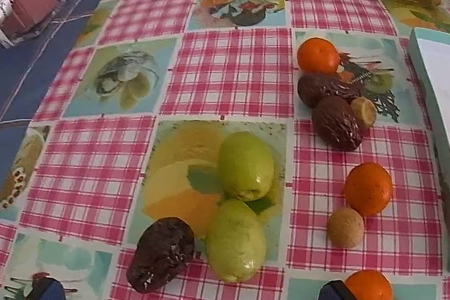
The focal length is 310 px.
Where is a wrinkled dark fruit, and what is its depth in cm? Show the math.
Location: (165, 245)
Edge pixels: (141, 235), (177, 275)
Size in pixels = sqrt((177 - 141)^2 + (275 - 235)^2) = 54 px
Real size: about 3.6 cm
Depth = focal length * real size / size in pixels = 310 * 3.6 / 54 = 20.7 cm
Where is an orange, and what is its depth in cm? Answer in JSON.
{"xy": [367, 187], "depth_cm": 17.3}
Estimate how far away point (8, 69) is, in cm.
42.5
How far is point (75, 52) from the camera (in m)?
0.38
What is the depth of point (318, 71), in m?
0.24
